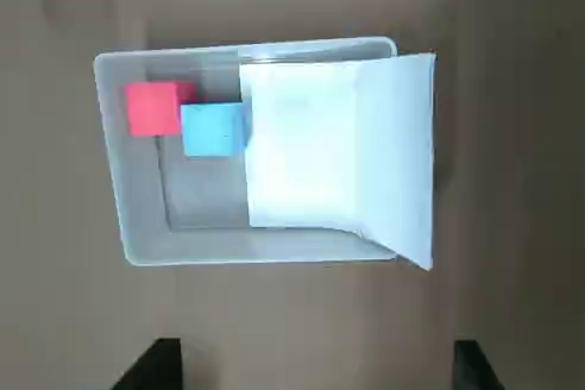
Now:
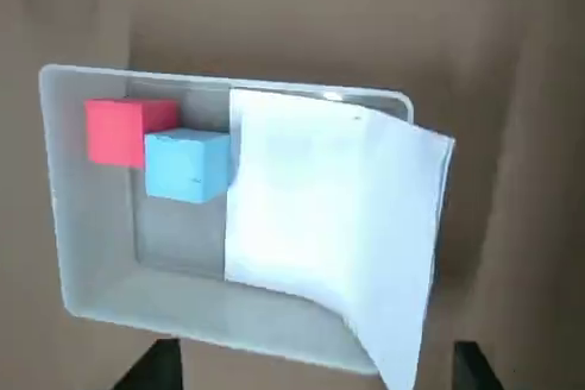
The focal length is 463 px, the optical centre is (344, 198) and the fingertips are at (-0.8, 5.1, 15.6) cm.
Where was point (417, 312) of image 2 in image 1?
[425, 196]
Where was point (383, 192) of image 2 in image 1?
[379, 115]
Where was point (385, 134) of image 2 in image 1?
[374, 72]
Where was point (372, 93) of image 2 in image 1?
[361, 41]
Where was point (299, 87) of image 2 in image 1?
[298, 46]
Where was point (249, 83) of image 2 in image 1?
[256, 51]
